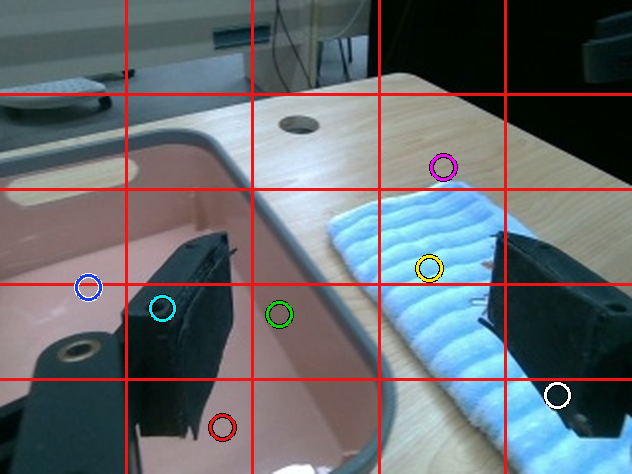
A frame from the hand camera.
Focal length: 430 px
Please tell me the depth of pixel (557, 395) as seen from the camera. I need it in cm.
About 7.7 cm.
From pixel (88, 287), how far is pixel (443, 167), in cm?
About 35.9 cm.
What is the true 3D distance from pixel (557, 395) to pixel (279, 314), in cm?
About 20.1 cm.
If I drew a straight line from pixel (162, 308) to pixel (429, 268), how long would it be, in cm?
About 27.6 cm.
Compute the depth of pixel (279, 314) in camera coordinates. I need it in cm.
About 26.6 cm.
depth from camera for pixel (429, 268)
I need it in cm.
About 32.2 cm.
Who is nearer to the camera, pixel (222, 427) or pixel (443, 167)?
Pixel (222, 427).
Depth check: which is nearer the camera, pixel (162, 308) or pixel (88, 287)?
Pixel (162, 308).
